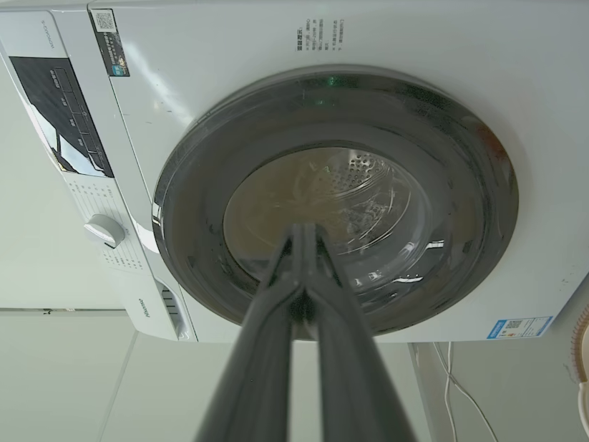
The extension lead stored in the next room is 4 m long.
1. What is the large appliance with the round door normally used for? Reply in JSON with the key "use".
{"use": "washing clothes"}
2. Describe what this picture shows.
A gripper is in front of a white front-loading washing machine with a round door, which appears turned on its side in the view.
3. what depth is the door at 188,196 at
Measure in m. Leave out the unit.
0.431
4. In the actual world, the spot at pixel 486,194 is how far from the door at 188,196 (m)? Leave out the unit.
0.367
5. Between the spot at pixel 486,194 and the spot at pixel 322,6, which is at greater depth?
spot at pixel 486,194
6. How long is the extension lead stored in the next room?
4 m
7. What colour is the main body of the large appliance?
White
